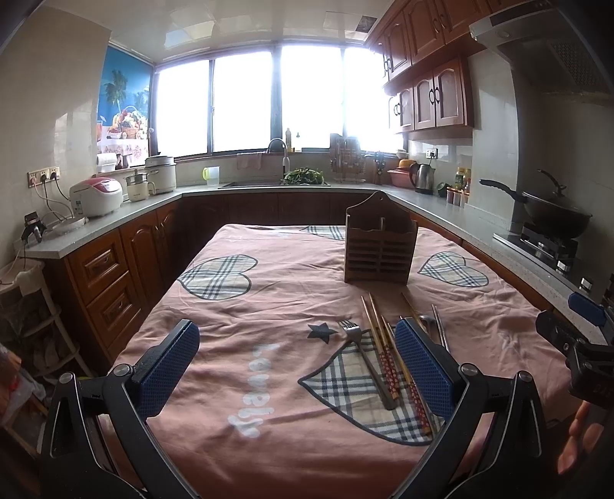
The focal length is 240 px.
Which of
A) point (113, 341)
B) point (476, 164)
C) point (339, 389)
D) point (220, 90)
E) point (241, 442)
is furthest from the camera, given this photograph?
point (220, 90)

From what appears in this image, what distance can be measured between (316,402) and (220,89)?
8.524ft

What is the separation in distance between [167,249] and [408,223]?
1433 mm

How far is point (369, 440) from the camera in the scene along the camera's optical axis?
0.556ft

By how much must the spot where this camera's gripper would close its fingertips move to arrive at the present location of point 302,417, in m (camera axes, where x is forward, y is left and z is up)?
(0.073, -0.007, -0.138)

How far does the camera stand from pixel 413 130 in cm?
141.3

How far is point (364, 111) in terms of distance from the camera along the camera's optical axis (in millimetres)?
1998

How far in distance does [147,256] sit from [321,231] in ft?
3.306

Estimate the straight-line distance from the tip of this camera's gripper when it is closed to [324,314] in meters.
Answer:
0.262

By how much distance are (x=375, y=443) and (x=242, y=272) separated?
0.425m

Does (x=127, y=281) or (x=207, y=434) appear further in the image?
(x=127, y=281)

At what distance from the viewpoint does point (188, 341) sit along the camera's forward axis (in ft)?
0.304

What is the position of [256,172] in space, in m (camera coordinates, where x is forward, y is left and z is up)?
(2.009, 0.345, 0.708)

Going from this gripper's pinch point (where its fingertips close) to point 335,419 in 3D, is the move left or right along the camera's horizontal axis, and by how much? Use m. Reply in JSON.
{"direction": "right", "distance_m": 0.042}

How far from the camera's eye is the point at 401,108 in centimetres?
152.4

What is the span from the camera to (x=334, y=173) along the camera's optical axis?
189.7 cm

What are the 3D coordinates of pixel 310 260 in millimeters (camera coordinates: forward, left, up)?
(577, -37, -20)

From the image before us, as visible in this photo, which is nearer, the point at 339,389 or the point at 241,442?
the point at 241,442

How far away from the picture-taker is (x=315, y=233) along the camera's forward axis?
0.787m

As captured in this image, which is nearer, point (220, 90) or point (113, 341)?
point (113, 341)

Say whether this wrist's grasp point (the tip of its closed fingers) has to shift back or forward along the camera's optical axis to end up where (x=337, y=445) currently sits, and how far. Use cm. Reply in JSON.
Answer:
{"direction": "forward", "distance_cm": 3.6}

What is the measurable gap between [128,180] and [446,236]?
1852 mm

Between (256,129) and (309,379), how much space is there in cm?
230.5

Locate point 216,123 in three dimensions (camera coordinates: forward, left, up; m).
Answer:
(2.049, 0.798, 1.296)

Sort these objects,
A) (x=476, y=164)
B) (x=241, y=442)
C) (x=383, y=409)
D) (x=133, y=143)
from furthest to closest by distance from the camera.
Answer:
(x=133, y=143), (x=476, y=164), (x=383, y=409), (x=241, y=442)

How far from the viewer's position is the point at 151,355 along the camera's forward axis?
0.234 ft

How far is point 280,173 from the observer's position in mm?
2005
